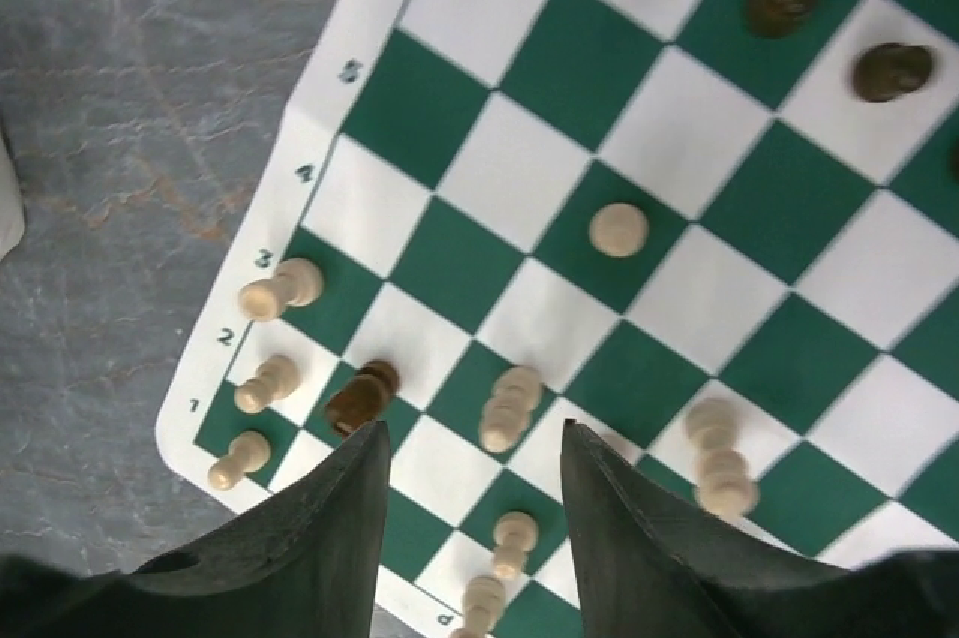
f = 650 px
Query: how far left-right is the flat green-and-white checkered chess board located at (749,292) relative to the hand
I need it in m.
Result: right: 0.09
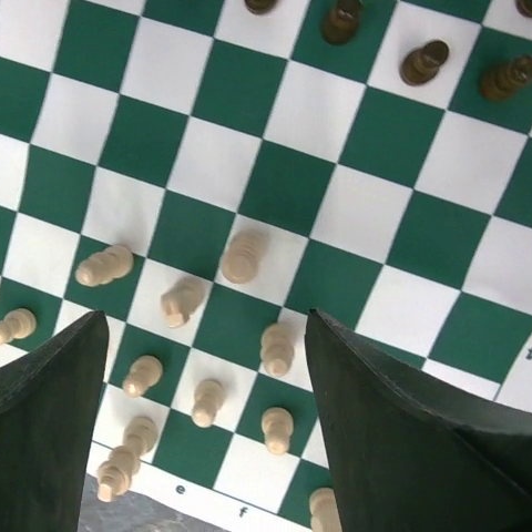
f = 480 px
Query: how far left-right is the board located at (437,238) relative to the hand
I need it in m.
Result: right: 0.11
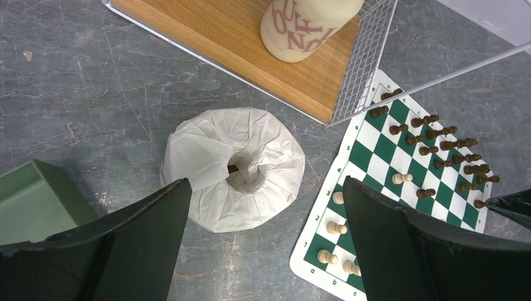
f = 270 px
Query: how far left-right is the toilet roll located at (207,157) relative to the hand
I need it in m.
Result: left: 0.04
